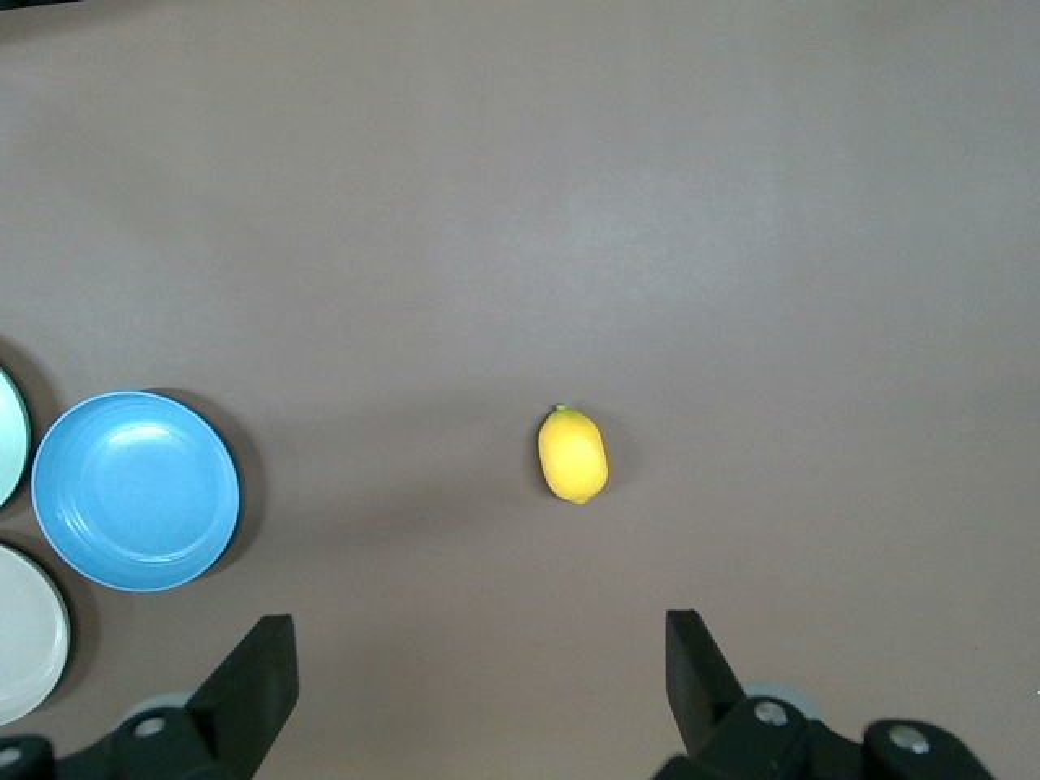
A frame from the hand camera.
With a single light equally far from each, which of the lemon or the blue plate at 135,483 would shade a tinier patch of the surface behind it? the lemon
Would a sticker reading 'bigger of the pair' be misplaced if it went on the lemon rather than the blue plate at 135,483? yes
